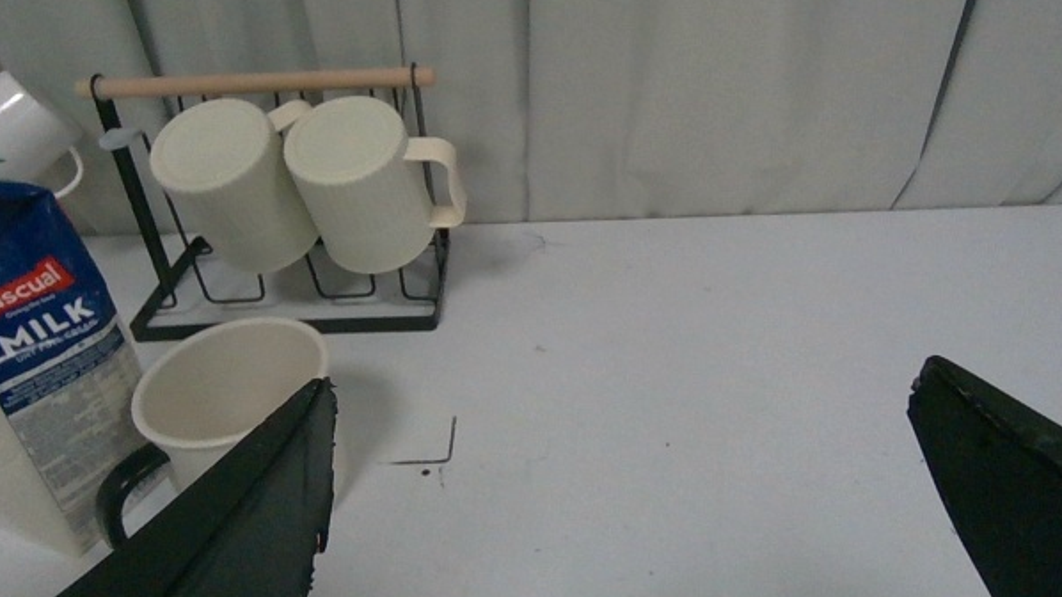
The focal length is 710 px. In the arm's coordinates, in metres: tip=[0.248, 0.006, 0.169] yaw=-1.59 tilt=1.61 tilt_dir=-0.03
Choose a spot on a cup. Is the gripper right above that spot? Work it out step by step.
Cup: at (352, 160)
Where the gripper would land: below the image
Error right in the image: about -0.121 m
Error up in the image: about 0.316 m
Image right, in the arm's axes = (cos(yaw), sin(yaw)) = (cos(-1.59), sin(-1.59)) = (-0.019, -1.000)
Image up, in the arm's axes = (-sin(yaw), cos(yaw)) = (1.000, -0.019)
Move = error right * image right + error up * image up = -0.121 * (-0.019, -1.000) + 0.316 * (1.000, -0.019) = (0.318, 0.115) m
Target = tip + move = (0.248, 0.006) + (0.318, 0.115) = (0.566, 0.121) m
Distance to move = sqrt(0.318^2 + 0.115^2) = 0.338 m
Lined up (within 0.02 m)? 0.338 >= 0.02, so no
